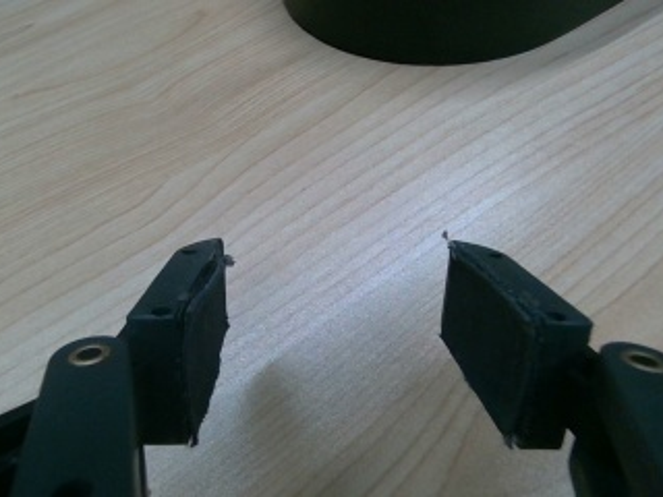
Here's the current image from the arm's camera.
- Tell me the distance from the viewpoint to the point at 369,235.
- 14.2 cm.
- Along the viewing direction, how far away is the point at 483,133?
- 16.3 cm.
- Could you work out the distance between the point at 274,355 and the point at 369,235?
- 4.7 cm.
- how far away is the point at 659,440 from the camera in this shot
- 5.4 cm.
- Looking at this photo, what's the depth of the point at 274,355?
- 12.2 cm.
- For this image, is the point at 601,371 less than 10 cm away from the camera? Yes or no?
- Yes.
